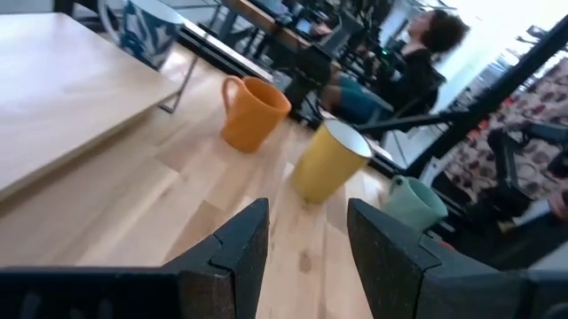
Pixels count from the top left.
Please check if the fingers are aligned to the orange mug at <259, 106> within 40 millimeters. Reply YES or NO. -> NO.
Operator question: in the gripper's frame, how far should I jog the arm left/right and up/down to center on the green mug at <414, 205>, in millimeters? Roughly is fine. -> In gripper coordinates, pointing the fingers straight at the green mug at <414, 205> calls for a shift of 206 millimeters to the right and 178 millimeters down.
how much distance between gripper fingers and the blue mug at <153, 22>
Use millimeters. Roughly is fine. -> The fingertips are 435 millimeters from the blue mug at <153, 22>.
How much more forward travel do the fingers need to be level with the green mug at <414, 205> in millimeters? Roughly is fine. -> I'd say 334 millimeters.
